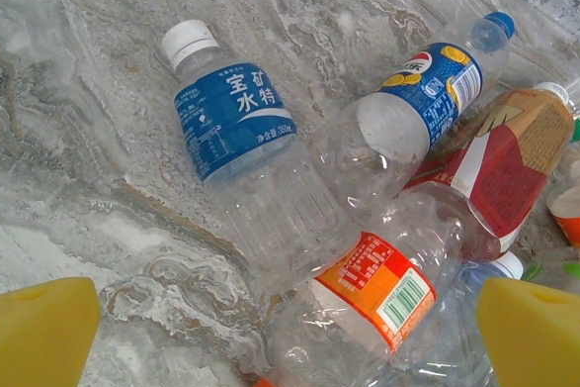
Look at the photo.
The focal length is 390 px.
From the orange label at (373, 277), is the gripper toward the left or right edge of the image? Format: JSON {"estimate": "left"}
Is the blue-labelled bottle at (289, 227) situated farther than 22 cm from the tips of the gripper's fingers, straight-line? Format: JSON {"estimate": false}
